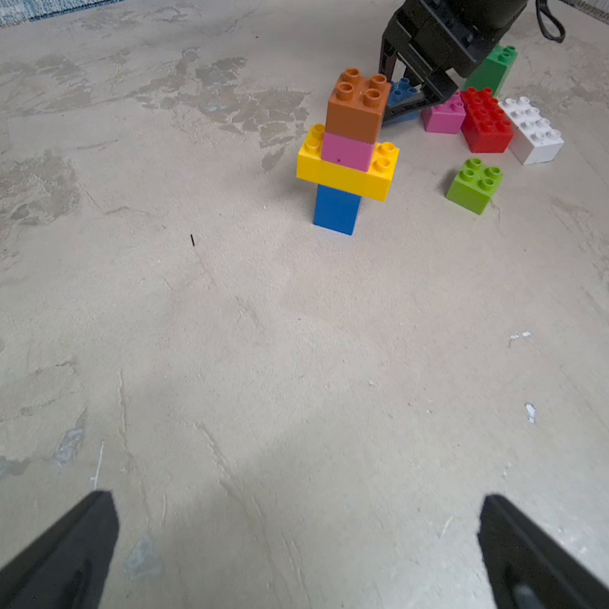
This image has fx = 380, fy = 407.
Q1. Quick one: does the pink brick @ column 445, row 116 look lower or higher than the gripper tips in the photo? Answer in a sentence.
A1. In the photo, the pink brick @ column 445, row 116 appears higher than the gripper tips.

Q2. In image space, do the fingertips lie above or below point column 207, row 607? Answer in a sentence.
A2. In the camera image, the fingertips are above point column 207, row 607.

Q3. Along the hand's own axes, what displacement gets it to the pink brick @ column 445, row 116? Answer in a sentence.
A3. In gripper coordinates, the offset from the fingertips to the pink brick @ column 445, row 116 is 13 centimetres to the right, 7 centimetres up and 32 centimetres forward.

